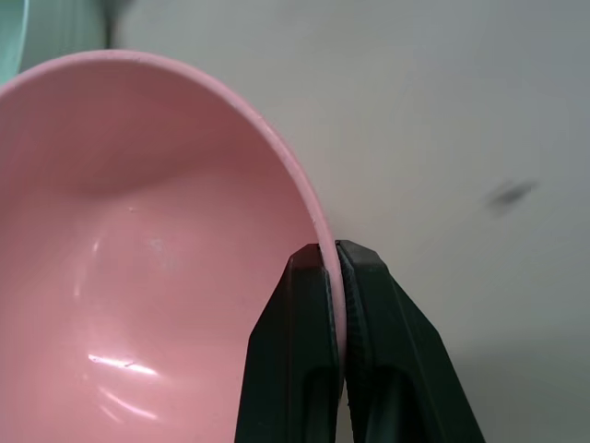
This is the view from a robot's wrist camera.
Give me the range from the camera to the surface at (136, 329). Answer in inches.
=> 5.5
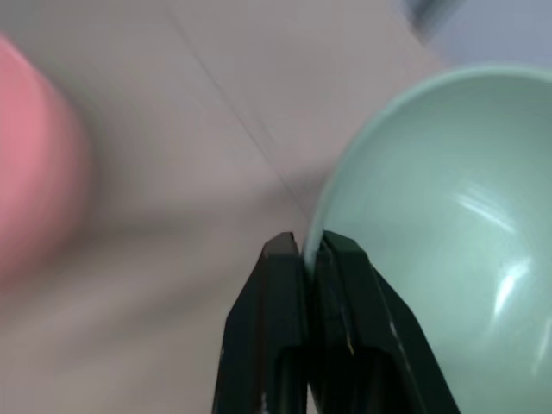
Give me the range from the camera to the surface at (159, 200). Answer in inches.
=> 7.6
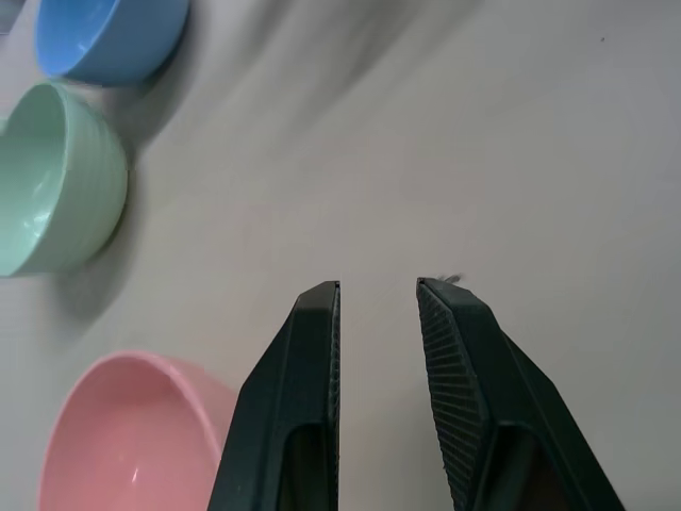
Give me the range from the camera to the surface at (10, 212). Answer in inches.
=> 12.1
